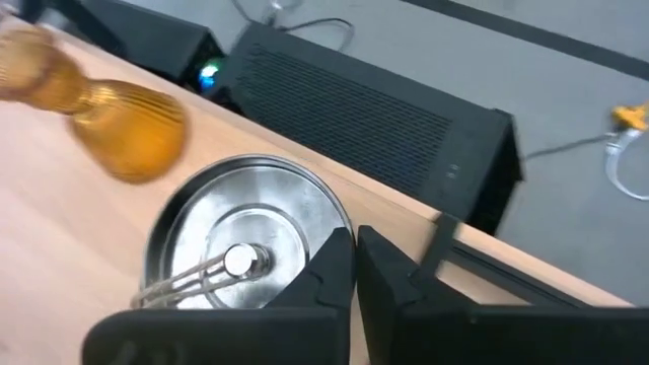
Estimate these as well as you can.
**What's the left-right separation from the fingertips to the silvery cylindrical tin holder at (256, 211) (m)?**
0.036 m to the left

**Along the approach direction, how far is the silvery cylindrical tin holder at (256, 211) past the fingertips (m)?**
0.020 m

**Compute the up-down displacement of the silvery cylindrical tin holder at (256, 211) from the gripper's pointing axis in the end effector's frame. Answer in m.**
0.001 m up

